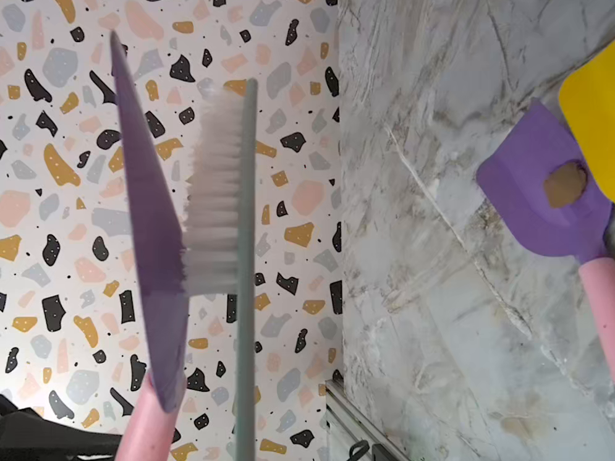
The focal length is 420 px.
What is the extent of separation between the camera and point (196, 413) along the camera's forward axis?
700 millimetres

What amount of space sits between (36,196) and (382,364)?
0.593 m

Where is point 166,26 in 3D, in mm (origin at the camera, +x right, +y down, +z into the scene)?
(-237, -312, 700)

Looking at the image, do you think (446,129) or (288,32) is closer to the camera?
(446,129)

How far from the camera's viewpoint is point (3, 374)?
2.020 ft

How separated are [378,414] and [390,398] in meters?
0.048

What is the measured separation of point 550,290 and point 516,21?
0.179 meters

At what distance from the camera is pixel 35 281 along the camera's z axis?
636 mm

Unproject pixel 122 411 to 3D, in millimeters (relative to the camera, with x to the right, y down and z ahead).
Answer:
(-324, 296, 663)

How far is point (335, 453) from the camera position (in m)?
0.711

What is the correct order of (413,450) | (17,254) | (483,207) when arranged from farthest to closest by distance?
(17,254)
(413,450)
(483,207)

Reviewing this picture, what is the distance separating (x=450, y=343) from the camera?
0.404 metres

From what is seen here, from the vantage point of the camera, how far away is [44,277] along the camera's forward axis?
2.101 feet

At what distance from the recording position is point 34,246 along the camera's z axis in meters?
0.638

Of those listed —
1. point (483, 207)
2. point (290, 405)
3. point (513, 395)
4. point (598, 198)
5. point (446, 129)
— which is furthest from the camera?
point (290, 405)

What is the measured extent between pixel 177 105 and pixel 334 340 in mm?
471

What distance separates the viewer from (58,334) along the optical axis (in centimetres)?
64.1

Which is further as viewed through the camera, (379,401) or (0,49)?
(0,49)

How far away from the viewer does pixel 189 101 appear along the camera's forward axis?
0.708 meters

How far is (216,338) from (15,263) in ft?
1.174

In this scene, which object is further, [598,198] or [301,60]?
[301,60]

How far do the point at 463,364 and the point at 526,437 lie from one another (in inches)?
3.01

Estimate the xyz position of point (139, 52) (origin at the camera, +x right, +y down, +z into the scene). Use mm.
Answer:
(-280, -272, 689)
